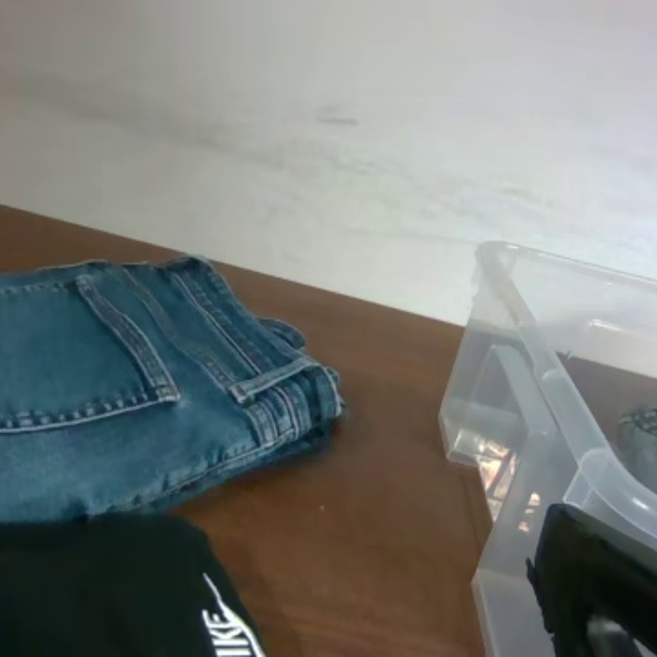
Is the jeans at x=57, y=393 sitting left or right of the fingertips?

Left

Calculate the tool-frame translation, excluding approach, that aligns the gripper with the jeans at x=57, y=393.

Left by 10.4 cm and down by 9.4 cm

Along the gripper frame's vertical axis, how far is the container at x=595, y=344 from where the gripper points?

Down by 13.1 cm

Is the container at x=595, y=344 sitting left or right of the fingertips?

Right

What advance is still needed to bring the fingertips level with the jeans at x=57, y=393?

19.3 cm

